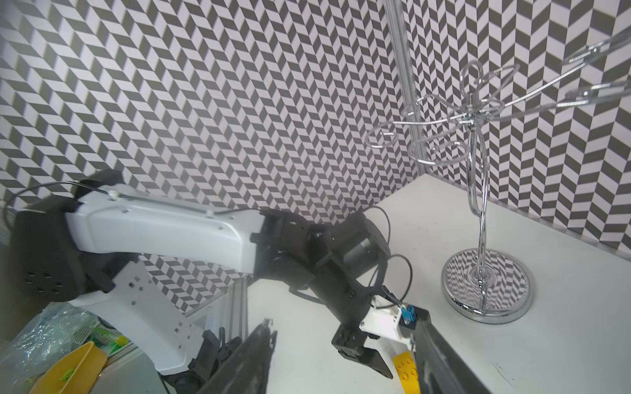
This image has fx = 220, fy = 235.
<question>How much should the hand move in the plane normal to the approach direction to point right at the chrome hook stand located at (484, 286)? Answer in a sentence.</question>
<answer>It's 0.274 metres to the right and 0.204 metres down.</answer>
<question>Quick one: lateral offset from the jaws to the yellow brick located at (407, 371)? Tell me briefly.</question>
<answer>0.125 metres to the right, approximately.</answer>
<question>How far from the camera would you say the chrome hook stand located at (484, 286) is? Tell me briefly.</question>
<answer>Approximately 0.383 metres.</answer>
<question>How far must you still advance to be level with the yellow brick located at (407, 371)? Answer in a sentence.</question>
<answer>It's 0.138 metres.</answer>
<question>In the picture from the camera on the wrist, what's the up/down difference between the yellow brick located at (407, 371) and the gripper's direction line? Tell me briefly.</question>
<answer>Roughly 0.284 metres down.</answer>
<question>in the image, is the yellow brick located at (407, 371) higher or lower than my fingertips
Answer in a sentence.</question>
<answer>The yellow brick located at (407, 371) is lower in the image.</answer>
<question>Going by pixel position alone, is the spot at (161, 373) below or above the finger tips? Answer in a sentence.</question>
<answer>In the photo, the spot at (161, 373) is below the finger tips.</answer>
